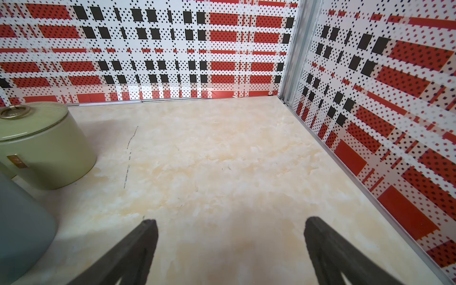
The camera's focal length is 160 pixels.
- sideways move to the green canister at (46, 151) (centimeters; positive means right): -22.4
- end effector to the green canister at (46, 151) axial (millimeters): 103
